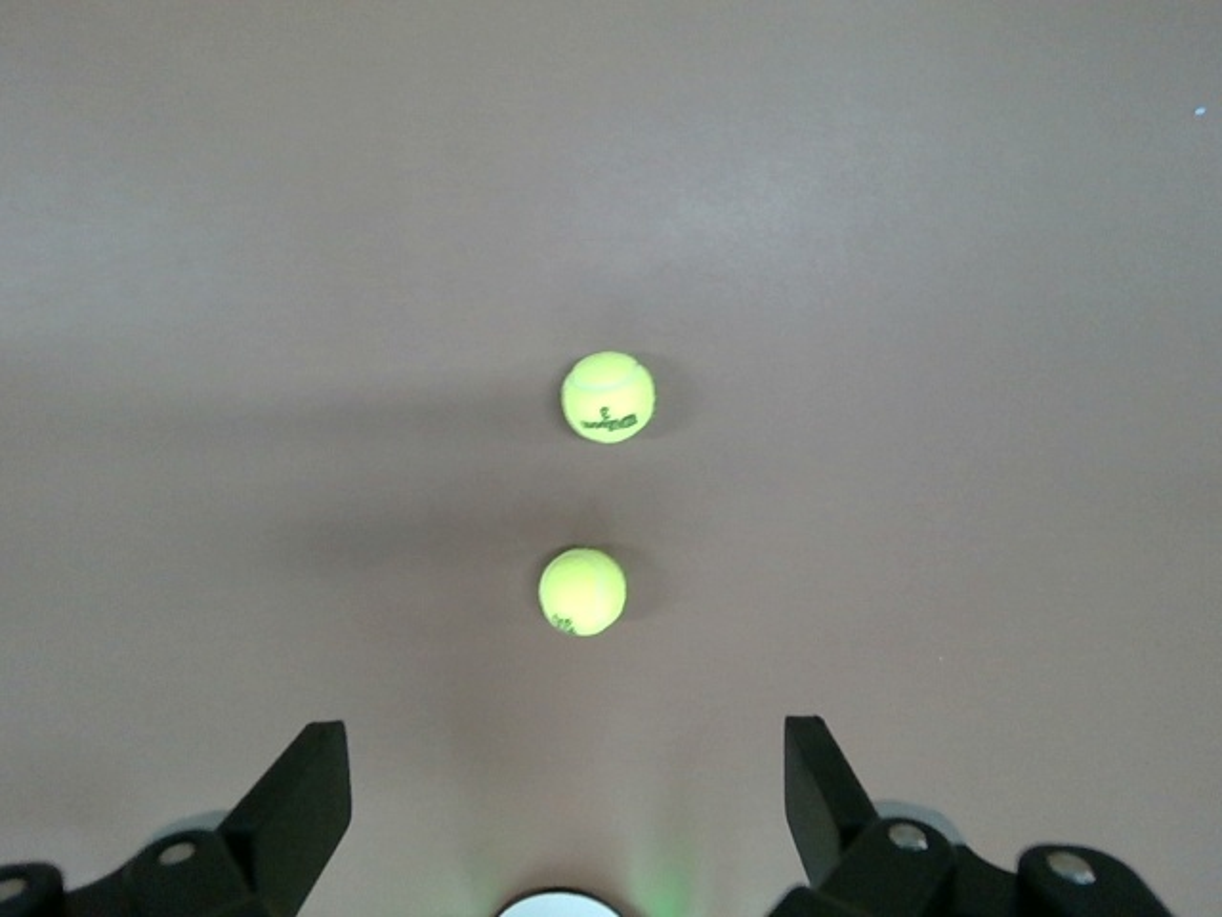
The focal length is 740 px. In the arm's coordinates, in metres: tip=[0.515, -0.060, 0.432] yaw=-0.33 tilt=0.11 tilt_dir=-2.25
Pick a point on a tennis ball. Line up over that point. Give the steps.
Tennis ball: pixel (608, 386)
Where the gripper would land: (613, 431)
Error right in the image ≈ -0.004 m
Error up in the image ≈ 0.033 m
Image right, in the arm's axes = (cos(yaw), sin(yaw)) = (cos(-0.33), sin(-0.33)) = (0.946, -0.324)
Image up, in the arm's axes = (-sin(yaw), cos(yaw)) = (0.324, 0.946)
Move = error right * image right + error up * image up = -0.004 * (0.946, -0.324) + 0.033 * (0.324, 0.946) = (0.007, 0.033) m
New position = tip + move = (0.515, -0.060) + (0.007, 0.033) = (0.522, -0.027) m
Length of the move = sqrt(0.007^2 + 0.033^2) = 0.034 m
Already lined up (within 0.02 m)? 0.034 >= 0.02, so no
